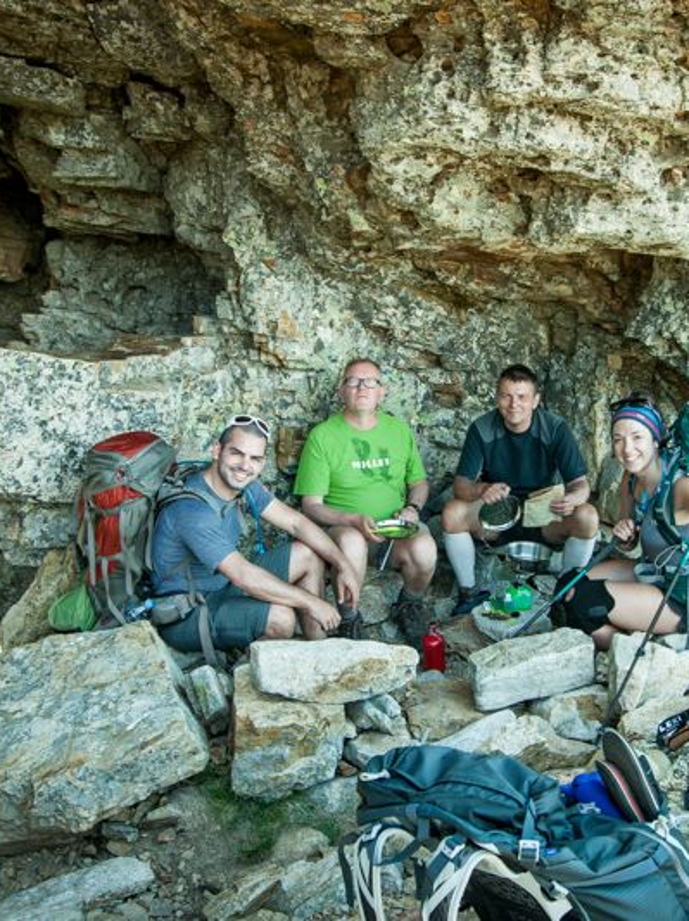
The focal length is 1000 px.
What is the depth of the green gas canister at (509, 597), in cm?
710.5
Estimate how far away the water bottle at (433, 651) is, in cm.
682.0
